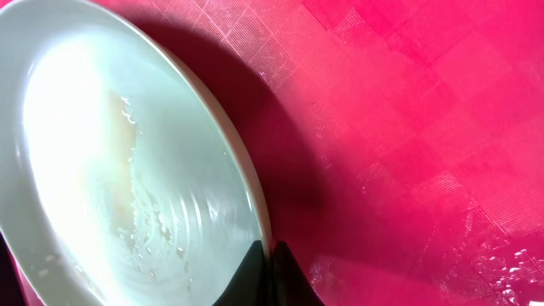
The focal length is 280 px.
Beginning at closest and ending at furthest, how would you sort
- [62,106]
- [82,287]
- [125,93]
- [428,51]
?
[428,51] < [125,93] < [62,106] < [82,287]

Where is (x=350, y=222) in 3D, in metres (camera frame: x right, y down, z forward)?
(0.027, 0.023, 0.090)

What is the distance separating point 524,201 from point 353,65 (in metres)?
0.06

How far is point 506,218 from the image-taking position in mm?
72

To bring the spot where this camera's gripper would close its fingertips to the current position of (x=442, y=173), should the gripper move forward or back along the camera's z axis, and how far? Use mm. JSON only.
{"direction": "back", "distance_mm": 19}

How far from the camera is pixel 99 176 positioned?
0.13m

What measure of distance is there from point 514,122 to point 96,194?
16.6 cm

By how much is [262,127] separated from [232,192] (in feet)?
0.09

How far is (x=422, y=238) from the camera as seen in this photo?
0.08m

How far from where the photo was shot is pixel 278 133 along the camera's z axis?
93mm

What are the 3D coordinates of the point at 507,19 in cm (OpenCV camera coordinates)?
(5.4, -3.0, 6.2)

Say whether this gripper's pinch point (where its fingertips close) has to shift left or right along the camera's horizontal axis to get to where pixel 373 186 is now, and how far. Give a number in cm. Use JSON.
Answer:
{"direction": "right", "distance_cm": 3.2}

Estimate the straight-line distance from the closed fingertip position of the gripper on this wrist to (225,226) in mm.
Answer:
21

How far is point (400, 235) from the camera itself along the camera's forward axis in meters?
0.08

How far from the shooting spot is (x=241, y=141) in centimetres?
9.9

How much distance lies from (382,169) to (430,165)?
0.041 feet

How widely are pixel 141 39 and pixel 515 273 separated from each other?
13.9cm

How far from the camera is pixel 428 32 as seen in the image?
0.07 meters

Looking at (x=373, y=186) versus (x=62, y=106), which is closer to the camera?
(x=373, y=186)

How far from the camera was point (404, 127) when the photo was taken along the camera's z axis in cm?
7.7

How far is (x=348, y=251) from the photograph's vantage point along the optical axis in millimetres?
93

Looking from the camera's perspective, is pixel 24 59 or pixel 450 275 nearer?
pixel 450 275

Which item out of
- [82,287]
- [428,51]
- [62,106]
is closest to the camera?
[428,51]

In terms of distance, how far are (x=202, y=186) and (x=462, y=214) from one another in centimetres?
8.5

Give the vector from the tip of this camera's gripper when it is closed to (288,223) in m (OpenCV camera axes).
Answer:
(0.007, -0.009, 0.005)

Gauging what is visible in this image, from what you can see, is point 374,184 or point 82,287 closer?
point 374,184

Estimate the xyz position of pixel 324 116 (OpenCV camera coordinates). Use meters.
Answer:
(0.017, -0.011, 0.085)
